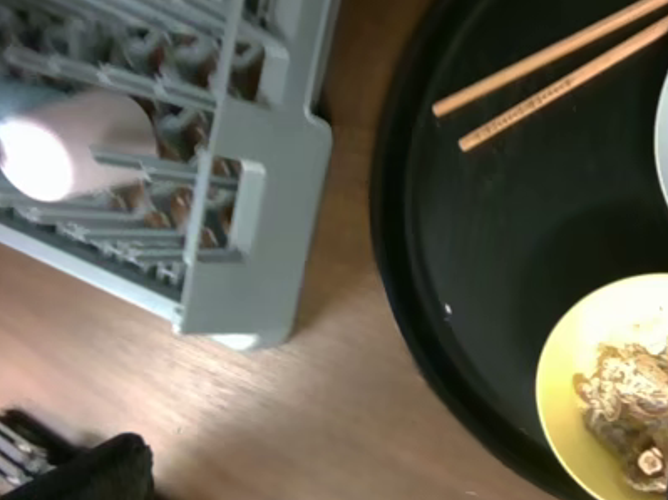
which way do i move the gripper sideways to get away from the round black tray at (524, 219)?
(A) left
(B) right
Answer: A
Does forward motion of 100mm put the gripper's fingertips on the near side of the point level with the round black tray at (524, 219)?
(A) Yes
(B) No
Answer: A
